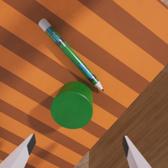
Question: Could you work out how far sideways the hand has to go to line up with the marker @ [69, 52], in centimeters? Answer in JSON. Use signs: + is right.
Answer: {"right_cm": -1.6}

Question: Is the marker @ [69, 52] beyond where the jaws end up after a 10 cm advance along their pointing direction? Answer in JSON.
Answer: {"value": false}

